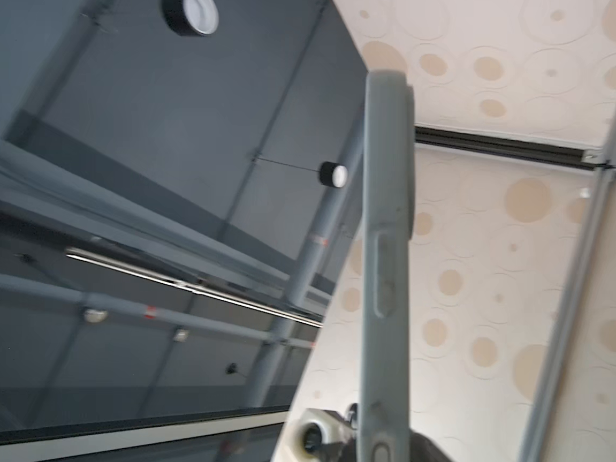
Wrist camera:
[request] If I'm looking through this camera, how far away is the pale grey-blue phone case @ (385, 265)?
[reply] 3.0 inches
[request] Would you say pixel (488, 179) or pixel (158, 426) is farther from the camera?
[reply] pixel (158, 426)
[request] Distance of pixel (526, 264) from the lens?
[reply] 27.2 inches
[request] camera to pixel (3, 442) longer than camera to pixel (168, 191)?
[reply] no
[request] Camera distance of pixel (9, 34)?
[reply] 62.2 inches
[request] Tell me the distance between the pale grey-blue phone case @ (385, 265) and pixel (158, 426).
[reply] 89.4 inches
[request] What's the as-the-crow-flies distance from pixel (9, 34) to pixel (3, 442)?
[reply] 54.0 inches
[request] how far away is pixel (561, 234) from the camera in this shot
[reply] 26.5 inches
